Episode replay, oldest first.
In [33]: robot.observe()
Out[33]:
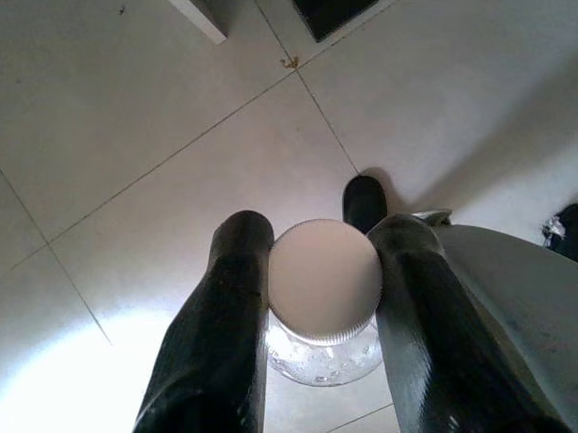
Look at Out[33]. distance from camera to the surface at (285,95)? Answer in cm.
61.7
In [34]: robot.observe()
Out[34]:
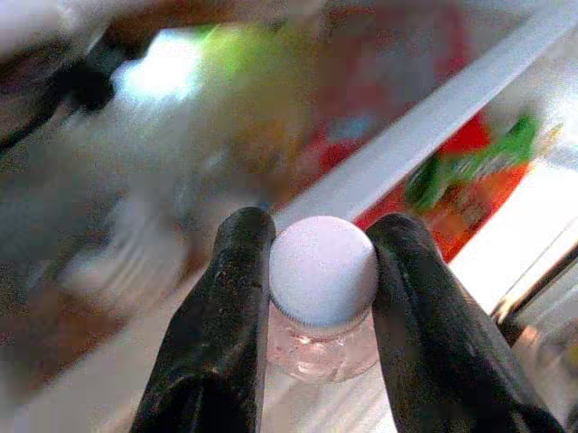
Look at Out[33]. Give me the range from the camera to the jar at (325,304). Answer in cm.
8.4
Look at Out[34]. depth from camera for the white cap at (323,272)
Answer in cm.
8.7
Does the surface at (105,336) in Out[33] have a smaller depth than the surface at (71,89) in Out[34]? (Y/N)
N.
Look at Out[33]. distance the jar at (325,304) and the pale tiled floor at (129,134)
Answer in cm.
66.9
